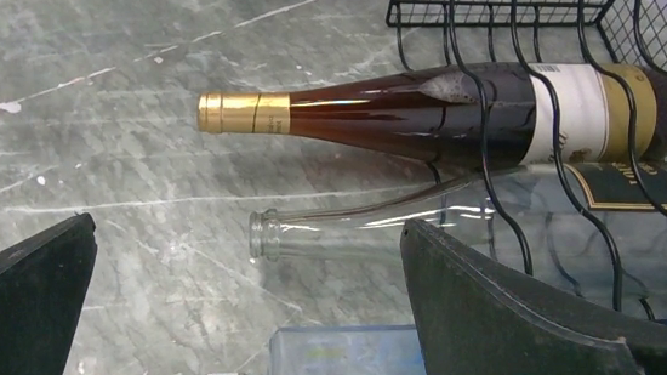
how far left-right is the wine bottle at (x=408, y=114) relative to the hand
Answer: 9.9 cm right.
Left/right offset of the gold foil cap at (x=232, y=113) with respect to the end effector?
Answer: 1.7 cm left.
How deep is the wine bottle at (x=408, y=114) relative to the fingertips, in the gripper's pointing direction?
Answer: About 16.7 cm.
how far ahead along the gripper direction is the gold foil cap at (x=232, y=113)
Answer: About 17.4 cm.
